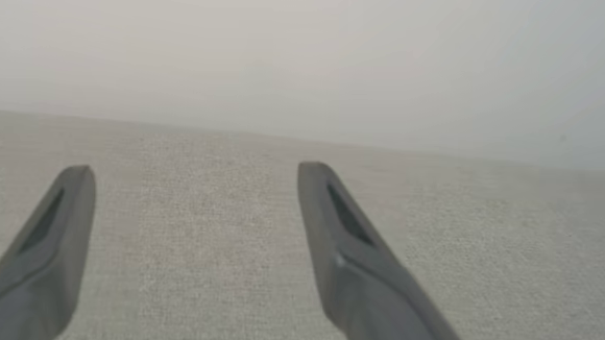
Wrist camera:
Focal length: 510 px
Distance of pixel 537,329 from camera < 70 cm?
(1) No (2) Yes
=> 2
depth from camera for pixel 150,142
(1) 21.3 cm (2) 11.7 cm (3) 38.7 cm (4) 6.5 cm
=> 3
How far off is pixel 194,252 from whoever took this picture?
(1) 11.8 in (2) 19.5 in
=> 1
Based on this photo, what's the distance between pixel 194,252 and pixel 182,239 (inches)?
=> 0.5 in
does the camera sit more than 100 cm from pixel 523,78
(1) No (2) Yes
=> 1
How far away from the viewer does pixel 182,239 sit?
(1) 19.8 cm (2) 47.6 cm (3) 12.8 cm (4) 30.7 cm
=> 4
